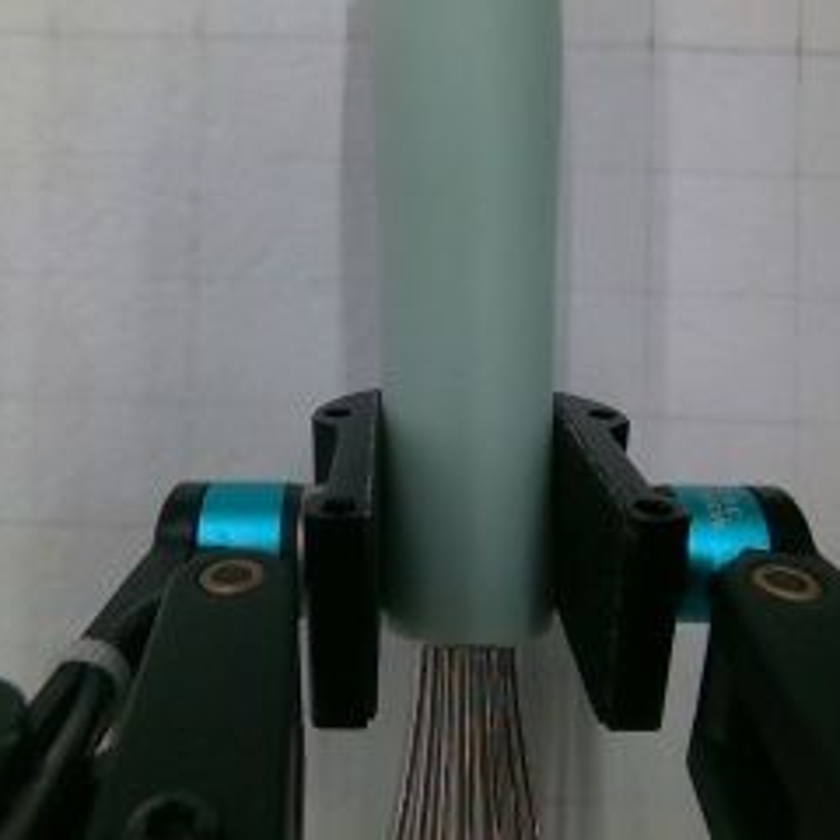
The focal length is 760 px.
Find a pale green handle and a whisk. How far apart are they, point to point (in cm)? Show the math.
Pale green handle: at (467, 54), depth ≈ 8.0 cm
Whisk: at (467, 785), depth ≈ 9.2 cm
Gap across the image ≈ 8.3 cm
Depth gap = 9.2 - 8.0 = 1.2 cm
Straight-line distance = sqrt(gap across the image^2 + depth gap^2) = sqrt(8.3^2 + 1.2^2) = 8.4 cm
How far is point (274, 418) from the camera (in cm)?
12.0
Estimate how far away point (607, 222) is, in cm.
12.0
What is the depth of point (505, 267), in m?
0.081
